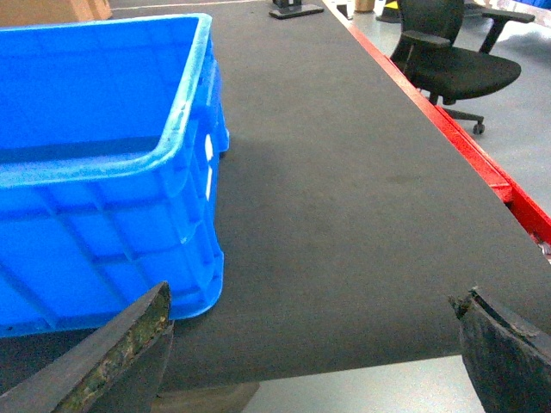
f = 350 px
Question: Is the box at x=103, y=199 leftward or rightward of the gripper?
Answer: left

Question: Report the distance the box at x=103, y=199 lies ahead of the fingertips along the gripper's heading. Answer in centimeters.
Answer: 10.1 cm

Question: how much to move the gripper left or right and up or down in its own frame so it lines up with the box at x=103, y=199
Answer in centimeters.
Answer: 11.5 cm to the left / 2.4 cm down

